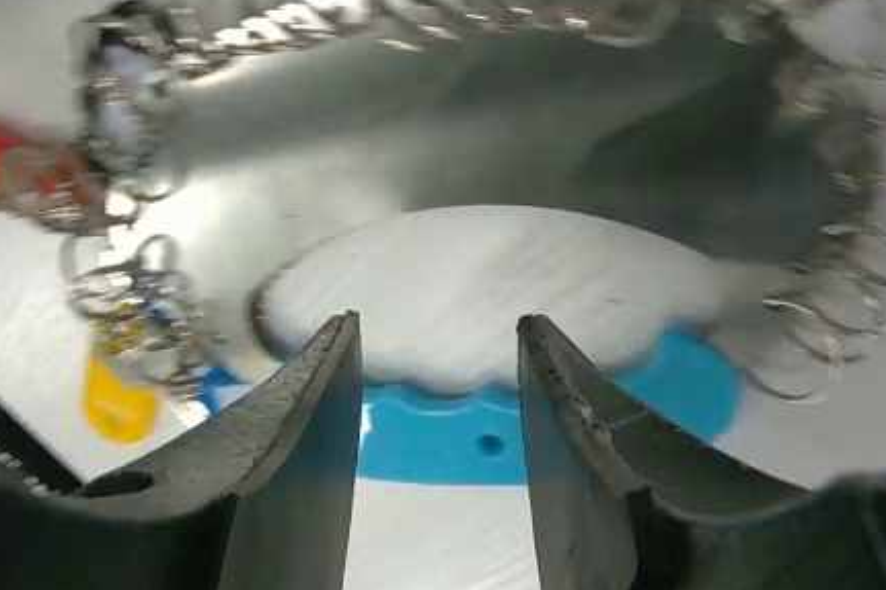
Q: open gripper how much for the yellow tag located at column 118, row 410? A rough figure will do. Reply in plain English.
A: About 1 inch across.
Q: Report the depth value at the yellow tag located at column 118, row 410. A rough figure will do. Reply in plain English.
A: 9 inches from the camera.
